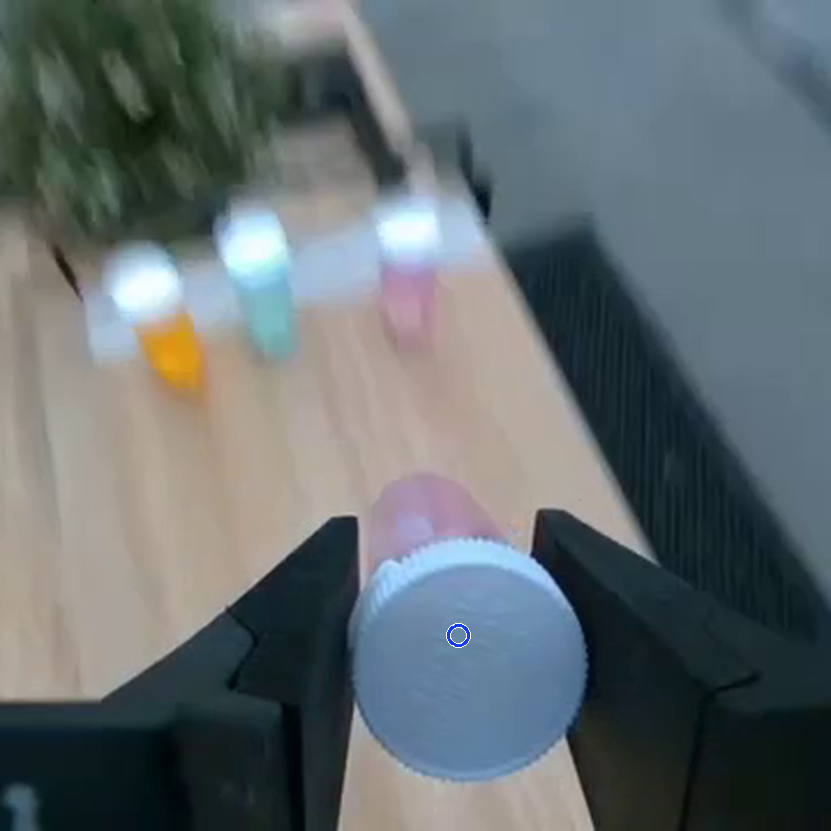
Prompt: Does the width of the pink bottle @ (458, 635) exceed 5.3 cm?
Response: Nope.

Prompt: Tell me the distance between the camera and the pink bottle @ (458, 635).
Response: Its depth is about 8.3 cm.

